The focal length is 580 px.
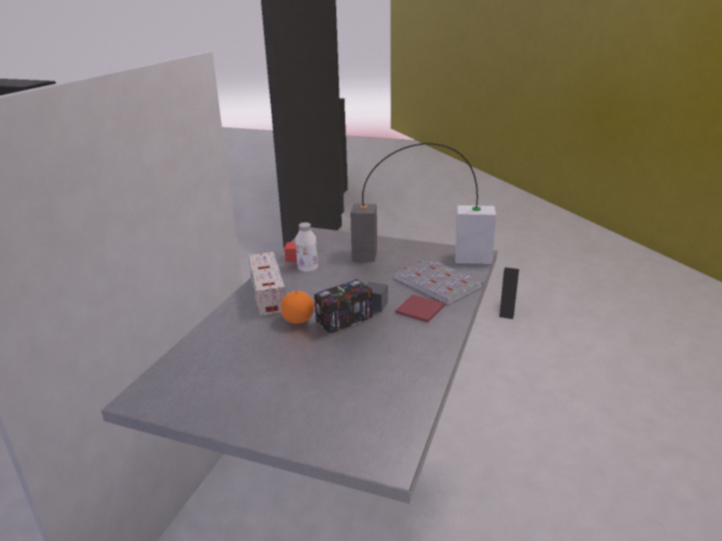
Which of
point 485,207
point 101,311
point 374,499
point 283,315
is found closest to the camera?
point 283,315

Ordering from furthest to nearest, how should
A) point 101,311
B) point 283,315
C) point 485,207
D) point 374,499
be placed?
point 374,499, point 485,207, point 101,311, point 283,315

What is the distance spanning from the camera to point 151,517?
1.76 m

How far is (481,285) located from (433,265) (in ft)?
0.49

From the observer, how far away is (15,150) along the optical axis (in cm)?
116.4

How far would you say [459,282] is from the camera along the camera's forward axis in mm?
1477

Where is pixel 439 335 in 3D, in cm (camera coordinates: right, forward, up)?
(17.5, 129.5, -14.5)

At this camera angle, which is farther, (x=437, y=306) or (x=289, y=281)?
(x=289, y=281)

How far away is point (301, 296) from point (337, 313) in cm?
9.3

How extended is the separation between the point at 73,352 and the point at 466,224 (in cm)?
102.3

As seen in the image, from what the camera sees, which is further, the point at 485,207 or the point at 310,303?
the point at 485,207

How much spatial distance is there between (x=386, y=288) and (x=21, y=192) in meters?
0.81

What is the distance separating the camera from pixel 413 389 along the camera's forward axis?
1.13 metres

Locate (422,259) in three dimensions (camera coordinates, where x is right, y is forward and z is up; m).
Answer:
(0.174, 1.641, 0.032)

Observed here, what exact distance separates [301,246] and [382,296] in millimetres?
304

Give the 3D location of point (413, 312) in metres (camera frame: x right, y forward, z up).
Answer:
(0.124, 1.371, -0.098)

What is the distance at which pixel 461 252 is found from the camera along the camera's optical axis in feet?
5.23

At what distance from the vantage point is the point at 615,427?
2198 millimetres

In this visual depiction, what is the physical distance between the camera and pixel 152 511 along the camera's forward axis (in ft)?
5.78

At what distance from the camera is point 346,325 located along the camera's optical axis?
52.33 inches

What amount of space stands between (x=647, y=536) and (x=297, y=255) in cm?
135.9

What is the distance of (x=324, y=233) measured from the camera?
5.981 feet
